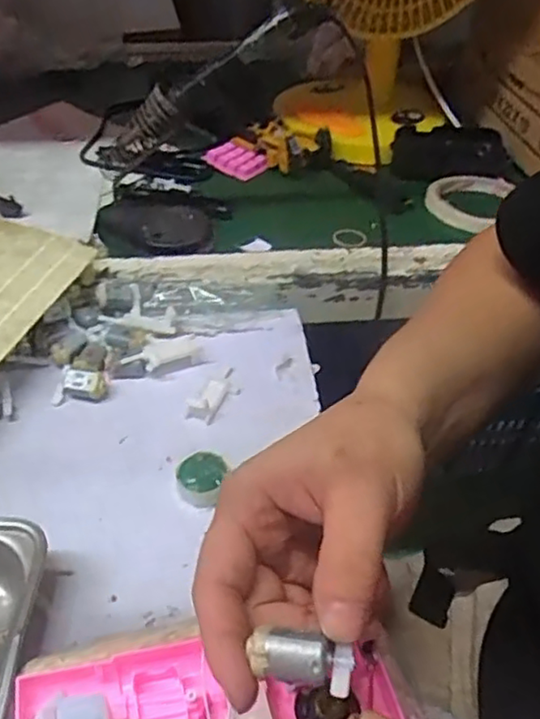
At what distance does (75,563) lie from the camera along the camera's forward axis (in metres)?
0.351

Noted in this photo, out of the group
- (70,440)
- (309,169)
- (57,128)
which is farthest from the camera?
(57,128)

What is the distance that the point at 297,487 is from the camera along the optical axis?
243 mm

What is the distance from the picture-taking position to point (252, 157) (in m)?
0.729

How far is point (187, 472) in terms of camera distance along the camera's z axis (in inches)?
15.28

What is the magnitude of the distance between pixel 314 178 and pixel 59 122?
0.324m

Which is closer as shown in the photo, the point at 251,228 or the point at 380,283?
the point at 380,283

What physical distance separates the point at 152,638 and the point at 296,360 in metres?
0.262

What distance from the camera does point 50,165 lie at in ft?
2.364

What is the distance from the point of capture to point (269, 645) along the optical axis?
0.205 metres

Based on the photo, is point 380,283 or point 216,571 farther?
point 380,283

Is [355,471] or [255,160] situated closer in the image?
[355,471]

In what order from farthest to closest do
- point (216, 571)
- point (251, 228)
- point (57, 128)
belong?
point (57, 128)
point (251, 228)
point (216, 571)

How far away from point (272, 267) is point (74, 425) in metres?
0.225

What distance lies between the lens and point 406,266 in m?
0.575

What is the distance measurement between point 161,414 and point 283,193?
1.083ft

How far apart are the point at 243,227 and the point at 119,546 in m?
0.368

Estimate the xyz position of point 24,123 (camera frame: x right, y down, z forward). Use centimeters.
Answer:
(-29.7, -27.9, 80.3)

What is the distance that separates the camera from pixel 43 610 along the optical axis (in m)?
0.326

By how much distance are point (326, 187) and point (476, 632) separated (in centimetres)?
47.6

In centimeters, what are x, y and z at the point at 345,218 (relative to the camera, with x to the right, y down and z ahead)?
(7.1, -13.2, 65.8)

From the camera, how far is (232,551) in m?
0.228

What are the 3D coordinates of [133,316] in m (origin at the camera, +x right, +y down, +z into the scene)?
(-0.109, -0.033, 0.512)
